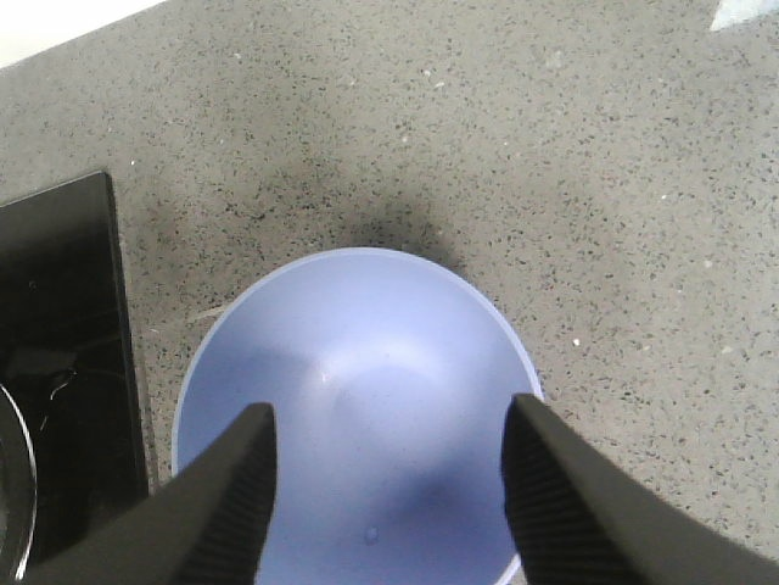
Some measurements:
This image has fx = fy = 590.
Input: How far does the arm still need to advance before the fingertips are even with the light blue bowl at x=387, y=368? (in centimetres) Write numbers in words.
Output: Seventeen centimetres
